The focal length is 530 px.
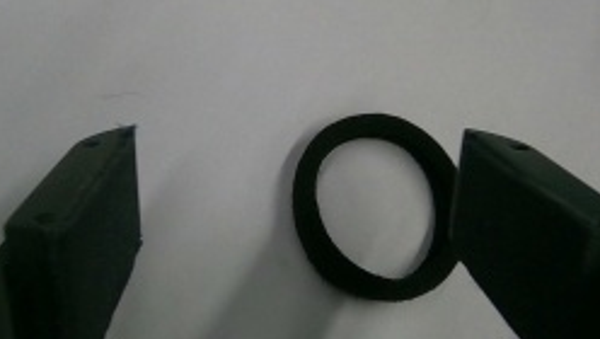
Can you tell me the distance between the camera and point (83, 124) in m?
0.12

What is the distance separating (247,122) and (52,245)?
0.08 m

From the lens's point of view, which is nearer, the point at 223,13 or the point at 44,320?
the point at 44,320

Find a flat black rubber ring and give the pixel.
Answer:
(378,207)

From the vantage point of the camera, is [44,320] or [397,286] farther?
[397,286]

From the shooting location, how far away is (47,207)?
66 millimetres

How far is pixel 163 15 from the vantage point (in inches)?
5.55

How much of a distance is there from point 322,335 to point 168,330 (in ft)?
0.12

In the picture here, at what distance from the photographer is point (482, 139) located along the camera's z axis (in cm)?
9.4

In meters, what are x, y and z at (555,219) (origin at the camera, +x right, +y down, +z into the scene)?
(0.035, 0.007, 0.076)

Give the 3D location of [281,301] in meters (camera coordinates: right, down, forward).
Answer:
(-0.005, 0.031, 0.126)

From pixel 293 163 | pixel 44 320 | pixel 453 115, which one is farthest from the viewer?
pixel 453 115

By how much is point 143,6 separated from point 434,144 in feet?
0.29

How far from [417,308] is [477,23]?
0.321ft

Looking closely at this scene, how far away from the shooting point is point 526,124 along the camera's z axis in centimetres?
16.9

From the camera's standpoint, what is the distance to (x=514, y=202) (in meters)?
0.08

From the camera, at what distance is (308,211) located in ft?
0.43

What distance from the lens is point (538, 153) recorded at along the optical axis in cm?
9.0
